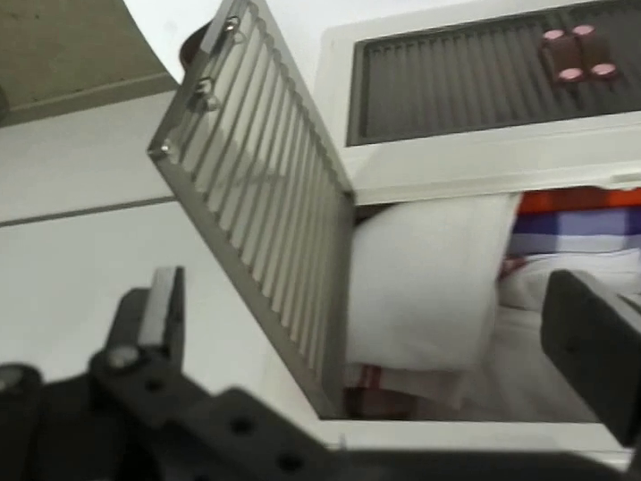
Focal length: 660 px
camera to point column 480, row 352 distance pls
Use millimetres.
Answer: It's about 493 millimetres away.
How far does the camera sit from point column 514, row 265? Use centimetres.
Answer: Point column 514, row 265 sits about 57.6 centimetres away.
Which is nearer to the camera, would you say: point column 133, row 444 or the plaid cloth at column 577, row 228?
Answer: The closer one is point column 133, row 444.
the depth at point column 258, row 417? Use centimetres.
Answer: It's 9.5 centimetres away.
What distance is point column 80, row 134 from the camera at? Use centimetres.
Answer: Its depth is about 164.8 centimetres.
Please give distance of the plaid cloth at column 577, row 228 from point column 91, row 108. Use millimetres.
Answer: Estimated: 1515 millimetres.
